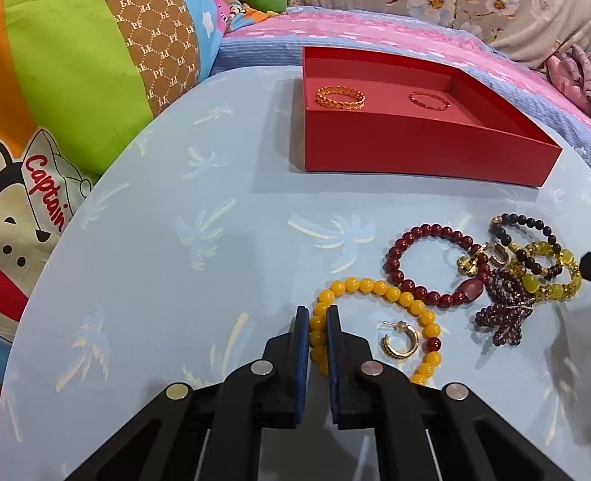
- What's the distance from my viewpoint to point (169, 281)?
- roughly 14.1 centimetres
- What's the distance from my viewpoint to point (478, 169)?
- roughly 18.5 centimetres
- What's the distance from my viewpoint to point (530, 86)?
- roughly 44.9 centimetres
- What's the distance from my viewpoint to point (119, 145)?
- roughly 24.3 centimetres
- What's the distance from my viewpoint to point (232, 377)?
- roughly 6.9 centimetres
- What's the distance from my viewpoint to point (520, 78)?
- roughly 50.4 centimetres
